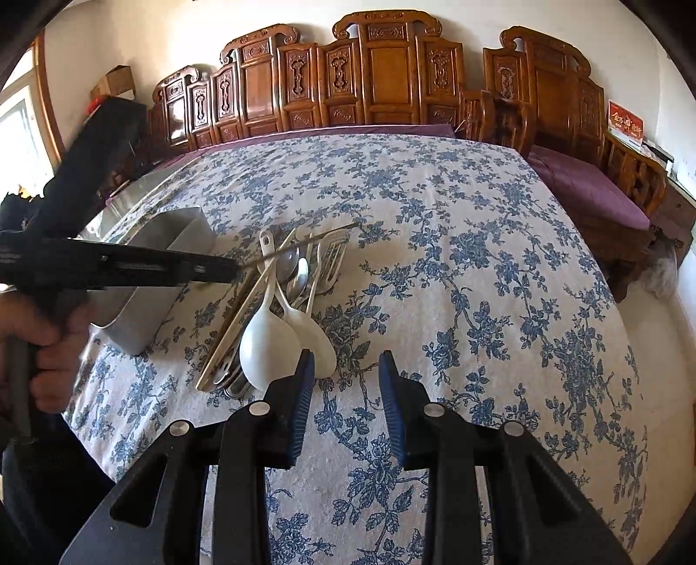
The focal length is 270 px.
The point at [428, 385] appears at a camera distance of 18.3 centimetres.
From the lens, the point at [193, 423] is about 17.6 centimetres away.
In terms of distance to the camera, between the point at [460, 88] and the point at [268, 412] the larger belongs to the point at [460, 88].
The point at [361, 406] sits 18.0 centimetres from the camera.
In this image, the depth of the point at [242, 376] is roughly 20.3 centimetres.
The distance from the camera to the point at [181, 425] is 6.3 centimetres.
